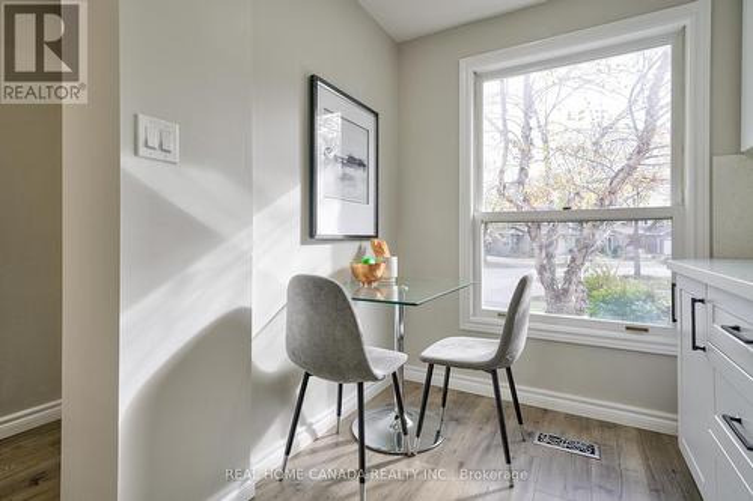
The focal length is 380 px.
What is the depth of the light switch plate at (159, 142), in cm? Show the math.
Edges: (156, 117), (156, 160)
Real span ≈ 12.8 cm
Span in the image = 160 - 117 = 43 px
Depth = focal length · real span / span in the image = 380 · 12.8 / 43 = 113.1 cm
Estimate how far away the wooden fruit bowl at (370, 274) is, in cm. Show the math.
Edges: (350, 269), (385, 269)
Real span ≈ 18.7 cm
Span in the image = 385 - 350 = 35 px
Depth = focal length · real span / span in the image = 380 · 18.7 / 35 = 203.0 cm
